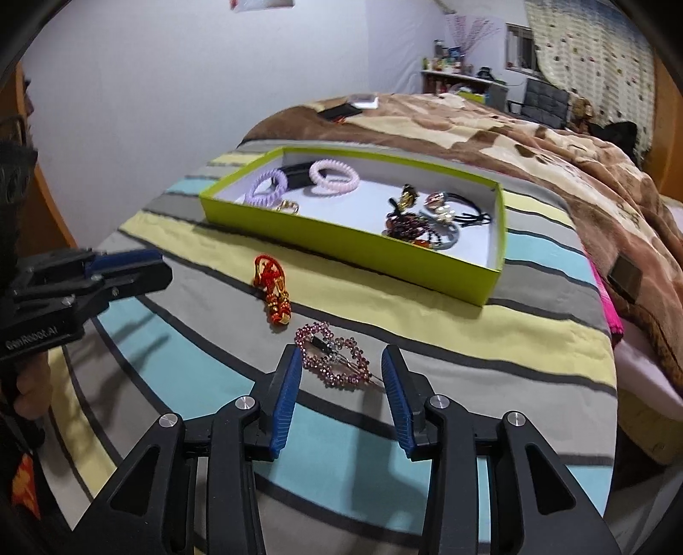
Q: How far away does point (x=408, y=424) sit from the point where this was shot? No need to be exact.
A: ~7 cm
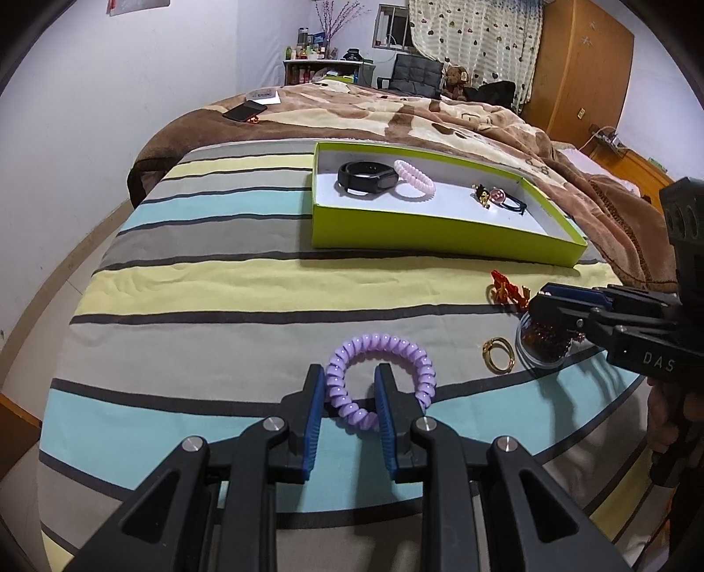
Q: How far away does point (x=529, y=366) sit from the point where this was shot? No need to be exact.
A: ~14 cm
